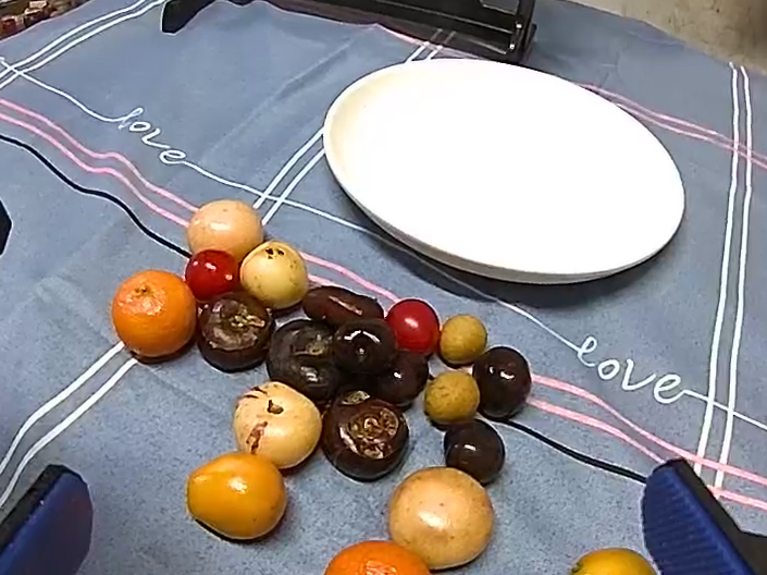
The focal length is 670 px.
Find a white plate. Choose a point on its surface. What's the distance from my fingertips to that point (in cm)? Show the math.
Where the fingertips would meet: pixel (374, 462), depth ≈ 12.9 cm
White plate: pixel (499, 168), depth ≈ 48.1 cm
Ahead = object depth - fingertip depth = 48.1 - 12.9 = 35.2 cm
Right of the fingertips ≈ 9.5 cm
Down from the fingertips ≈ -11.7 cm
Distance = √(ahead² + right² + down²) = √(35.2² + 9.5² + (-11.7)²) = 38.3 cm
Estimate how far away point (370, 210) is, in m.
0.391
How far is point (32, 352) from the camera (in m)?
0.334
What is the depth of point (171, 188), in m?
0.444
